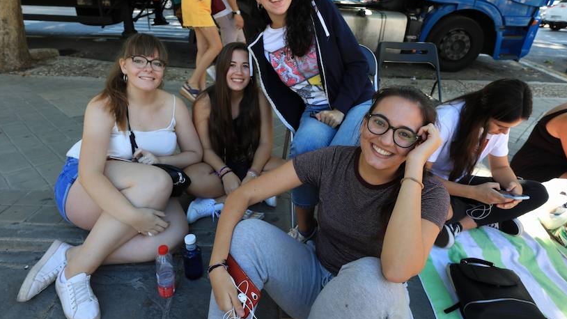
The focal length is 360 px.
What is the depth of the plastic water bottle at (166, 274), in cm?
179.6
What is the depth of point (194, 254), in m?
1.917
